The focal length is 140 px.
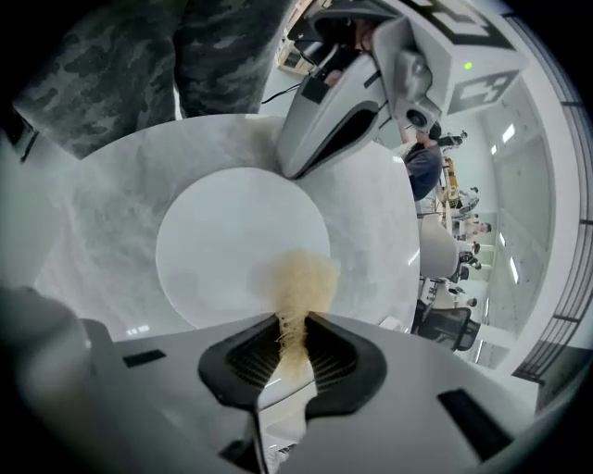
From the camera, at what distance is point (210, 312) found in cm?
9.5

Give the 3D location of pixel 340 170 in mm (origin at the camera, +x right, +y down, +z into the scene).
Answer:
(55, -86, 159)

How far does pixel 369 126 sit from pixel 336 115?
0.122ft

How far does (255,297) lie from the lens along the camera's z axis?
112 mm

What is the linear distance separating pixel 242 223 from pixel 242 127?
9.3cm

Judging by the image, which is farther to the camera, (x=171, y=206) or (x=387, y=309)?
(x=387, y=309)

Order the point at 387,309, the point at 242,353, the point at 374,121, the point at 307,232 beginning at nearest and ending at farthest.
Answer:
the point at 242,353, the point at 374,121, the point at 307,232, the point at 387,309

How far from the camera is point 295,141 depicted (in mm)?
81

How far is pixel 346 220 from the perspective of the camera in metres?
0.164

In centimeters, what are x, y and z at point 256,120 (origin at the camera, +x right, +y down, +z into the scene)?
(-3.9, -11.8, 11.1)

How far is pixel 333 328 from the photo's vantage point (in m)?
0.073

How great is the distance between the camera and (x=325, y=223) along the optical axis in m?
0.151

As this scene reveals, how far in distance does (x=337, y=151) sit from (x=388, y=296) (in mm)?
261

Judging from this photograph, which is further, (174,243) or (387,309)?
(387,309)

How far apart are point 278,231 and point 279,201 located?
0.027m

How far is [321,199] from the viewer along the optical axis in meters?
0.147

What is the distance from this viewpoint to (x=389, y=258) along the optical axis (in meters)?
0.219

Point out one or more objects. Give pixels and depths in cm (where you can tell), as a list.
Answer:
- tan scrubber (301, 282)
- plate (218, 242): 9.9 cm
